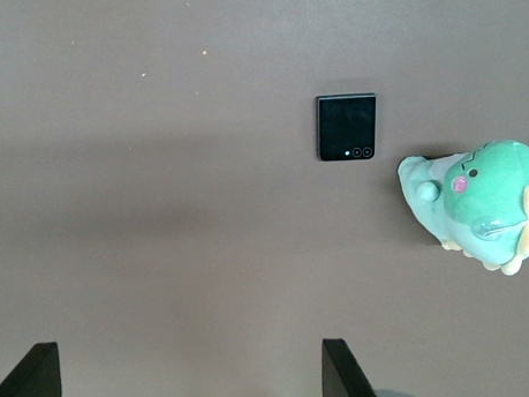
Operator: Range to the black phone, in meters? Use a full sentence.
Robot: From where the picture was taken, the black phone is about 0.560 m away.
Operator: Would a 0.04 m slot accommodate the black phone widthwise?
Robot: No
